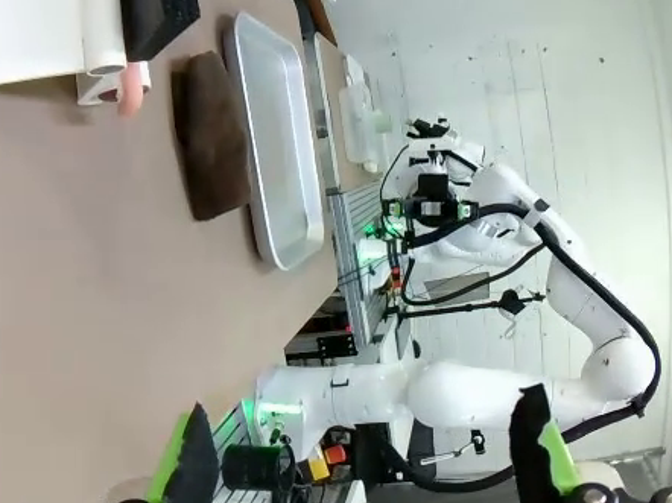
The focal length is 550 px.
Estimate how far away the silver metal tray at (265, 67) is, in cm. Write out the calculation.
Actual span: about 37.3 cm
Edges: (257, 20), (298, 265)
Span in the image = sqrt((298 - 257)^2 + (265 - 20)^2) = 248 px
Depth = focal length * actual span / span in the image = 550 * 37.3 / 248 = 82.7 cm
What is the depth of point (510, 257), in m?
1.99
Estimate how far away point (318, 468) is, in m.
1.09
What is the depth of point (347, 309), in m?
2.08
